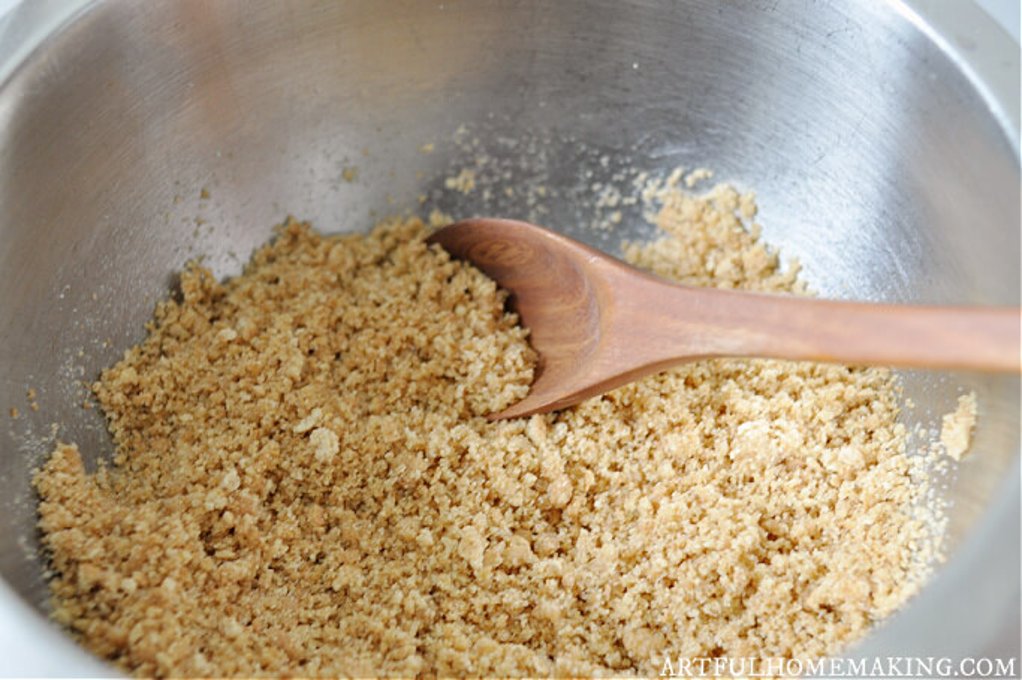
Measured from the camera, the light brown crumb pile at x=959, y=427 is 31.8 cm away.
